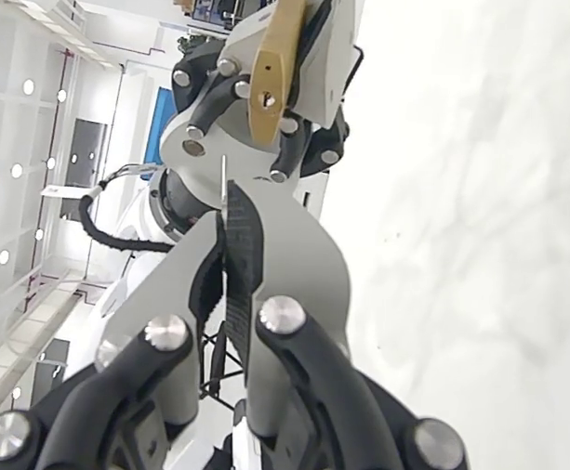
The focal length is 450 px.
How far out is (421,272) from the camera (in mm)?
363

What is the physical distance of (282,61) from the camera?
0.15 meters

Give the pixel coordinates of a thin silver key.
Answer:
(223, 176)

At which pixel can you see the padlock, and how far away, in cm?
[277, 58], 14.7 cm

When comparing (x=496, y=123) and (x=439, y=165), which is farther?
(x=439, y=165)

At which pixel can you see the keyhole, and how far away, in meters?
(266, 98), 0.161 meters

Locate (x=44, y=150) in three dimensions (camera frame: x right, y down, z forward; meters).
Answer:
(-3.408, -1.225, 5.900)

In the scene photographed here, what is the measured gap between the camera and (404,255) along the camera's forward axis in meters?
0.39

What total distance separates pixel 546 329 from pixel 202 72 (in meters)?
0.21

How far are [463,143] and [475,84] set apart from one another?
0.137ft

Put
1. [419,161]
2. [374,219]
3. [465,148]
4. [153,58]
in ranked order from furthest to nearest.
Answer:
[153,58] → [374,219] → [419,161] → [465,148]

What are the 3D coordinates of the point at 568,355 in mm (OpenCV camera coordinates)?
(132, 56, 230)

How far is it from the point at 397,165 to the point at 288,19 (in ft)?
0.97

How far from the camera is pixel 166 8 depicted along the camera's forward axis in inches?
196.99

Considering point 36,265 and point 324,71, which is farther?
point 36,265

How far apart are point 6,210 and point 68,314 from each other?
175.6 centimetres

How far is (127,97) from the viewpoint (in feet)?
19.87

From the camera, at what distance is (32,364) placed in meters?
5.58

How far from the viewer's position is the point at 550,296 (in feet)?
0.80

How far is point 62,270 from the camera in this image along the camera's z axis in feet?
20.57
